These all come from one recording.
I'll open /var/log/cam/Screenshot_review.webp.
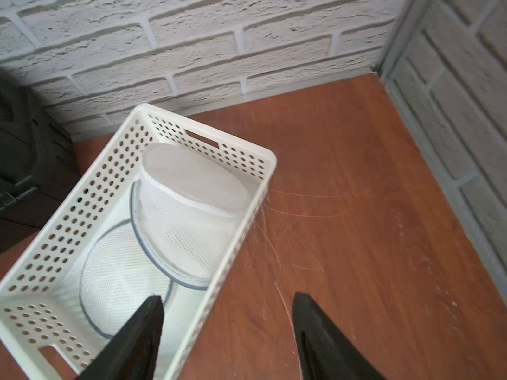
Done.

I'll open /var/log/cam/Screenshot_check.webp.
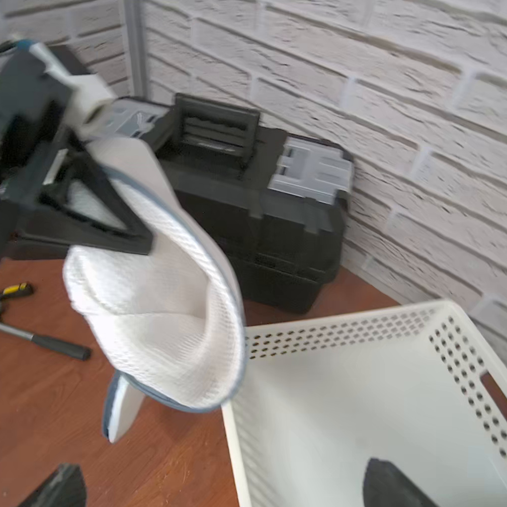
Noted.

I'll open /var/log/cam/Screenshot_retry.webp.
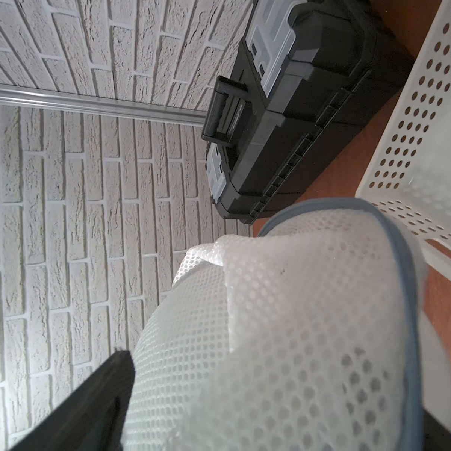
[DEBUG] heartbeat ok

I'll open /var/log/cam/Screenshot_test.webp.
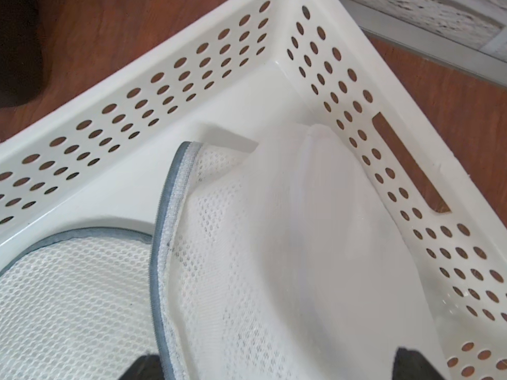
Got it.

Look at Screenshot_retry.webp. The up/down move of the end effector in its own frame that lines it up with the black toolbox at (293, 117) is 5 cm up.
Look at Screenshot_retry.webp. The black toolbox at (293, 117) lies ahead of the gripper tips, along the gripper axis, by 32 cm.
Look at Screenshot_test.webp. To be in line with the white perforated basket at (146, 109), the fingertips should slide 8 cm left.
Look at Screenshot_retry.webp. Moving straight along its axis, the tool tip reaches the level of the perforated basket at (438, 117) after 27 cm.
